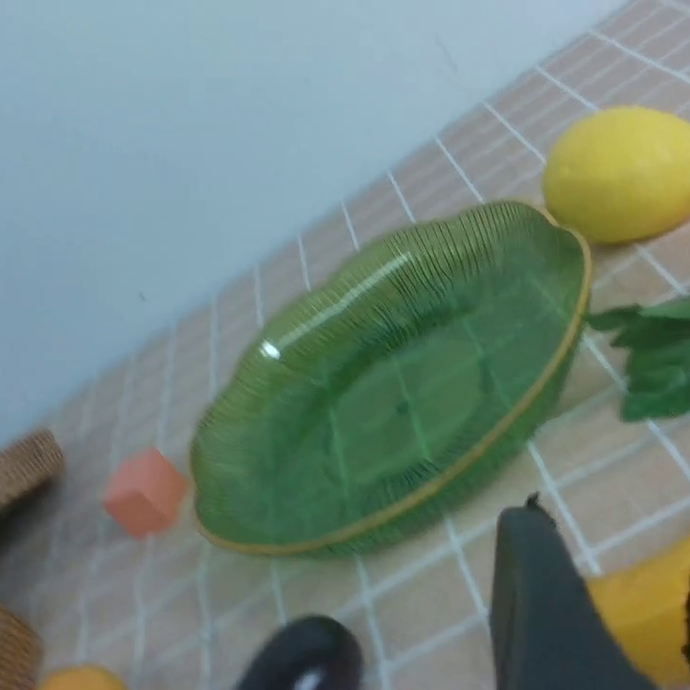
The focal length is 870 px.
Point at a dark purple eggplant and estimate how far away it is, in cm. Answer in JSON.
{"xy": [310, 657], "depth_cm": 34.7}
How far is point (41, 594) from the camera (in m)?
0.60
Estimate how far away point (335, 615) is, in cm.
40.4
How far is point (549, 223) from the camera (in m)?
0.46
